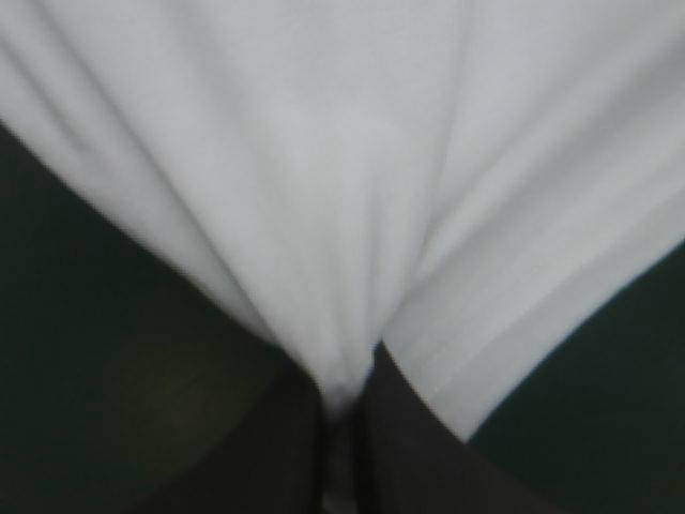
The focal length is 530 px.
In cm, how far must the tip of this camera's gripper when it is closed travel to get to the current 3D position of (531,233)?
10.3

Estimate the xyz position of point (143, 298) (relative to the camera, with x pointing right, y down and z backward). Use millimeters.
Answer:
(-79, 27, -216)

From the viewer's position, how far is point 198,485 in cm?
6.4

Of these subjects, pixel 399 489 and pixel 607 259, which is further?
pixel 607 259

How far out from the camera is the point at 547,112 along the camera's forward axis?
0.181m

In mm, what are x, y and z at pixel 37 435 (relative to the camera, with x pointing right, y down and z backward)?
(-124, 85, -221)

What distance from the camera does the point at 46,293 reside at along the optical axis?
21.5 centimetres

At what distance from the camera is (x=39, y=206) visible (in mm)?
211

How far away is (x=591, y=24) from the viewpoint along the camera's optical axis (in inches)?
7.07

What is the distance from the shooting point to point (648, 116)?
19.2 centimetres

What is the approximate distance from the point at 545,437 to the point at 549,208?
0.103m

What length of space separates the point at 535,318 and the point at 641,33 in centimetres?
10.6

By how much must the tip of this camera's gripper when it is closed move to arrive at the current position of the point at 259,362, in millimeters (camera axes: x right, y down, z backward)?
(-34, 23, -100)

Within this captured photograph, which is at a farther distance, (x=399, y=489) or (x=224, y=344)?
(x=224, y=344)

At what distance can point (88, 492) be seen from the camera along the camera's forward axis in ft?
0.745

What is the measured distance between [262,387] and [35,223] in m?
0.112

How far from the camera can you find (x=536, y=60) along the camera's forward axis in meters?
0.176

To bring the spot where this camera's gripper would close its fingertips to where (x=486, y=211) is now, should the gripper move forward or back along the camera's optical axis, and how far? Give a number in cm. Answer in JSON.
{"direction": "forward", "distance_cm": 6.2}

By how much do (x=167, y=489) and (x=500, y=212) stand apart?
14.8 cm

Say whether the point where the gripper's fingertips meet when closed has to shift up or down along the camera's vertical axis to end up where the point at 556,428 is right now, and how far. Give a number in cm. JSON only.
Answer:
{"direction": "down", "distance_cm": 5.3}

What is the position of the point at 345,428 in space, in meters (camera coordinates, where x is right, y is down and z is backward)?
(0.001, 0.038, -0.102)

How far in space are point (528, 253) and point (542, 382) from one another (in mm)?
66

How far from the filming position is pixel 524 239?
191mm

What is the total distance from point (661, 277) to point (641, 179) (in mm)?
49
